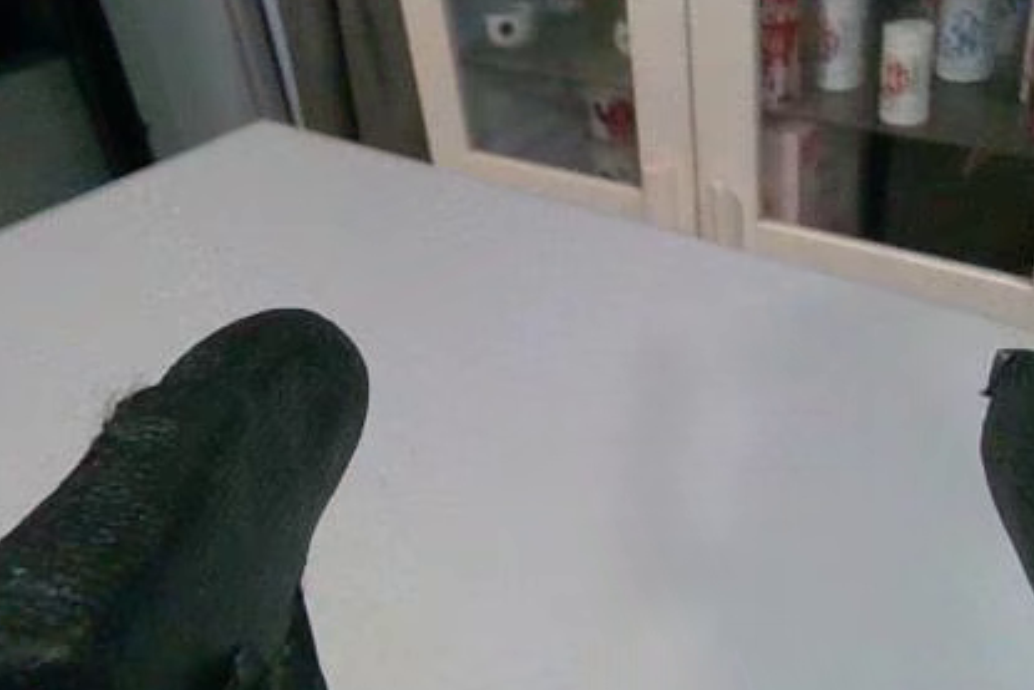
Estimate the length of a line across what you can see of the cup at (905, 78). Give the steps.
Actual size ≈ 8.4 cm
Edge pixels: (903, 126), (909, 19)
Apparent size = sqrt((909 - 903)^2 + (126 - 19)^2) = 107 px
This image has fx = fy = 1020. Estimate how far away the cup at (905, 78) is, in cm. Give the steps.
Depth = focal length * actual size / apparent size = 1020 * 8.4 / 107 = 80.1 cm
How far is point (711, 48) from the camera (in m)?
0.857
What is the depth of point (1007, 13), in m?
0.778
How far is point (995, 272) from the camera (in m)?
0.809
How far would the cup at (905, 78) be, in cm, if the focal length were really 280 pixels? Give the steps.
Depth = focal length * actual size / apparent size = 280 * 8.4 / 107 = 22.0 cm
